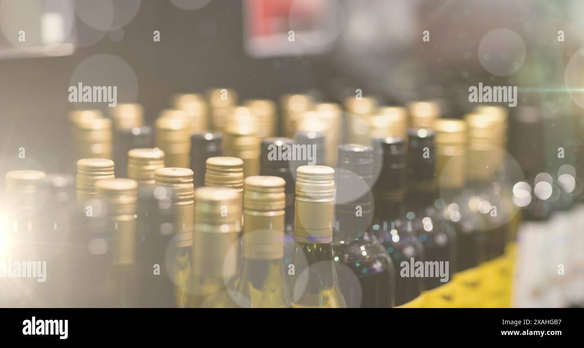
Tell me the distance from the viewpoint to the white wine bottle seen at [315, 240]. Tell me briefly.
The white wine bottle seen at [315, 240] sits about 0.654 metres away.

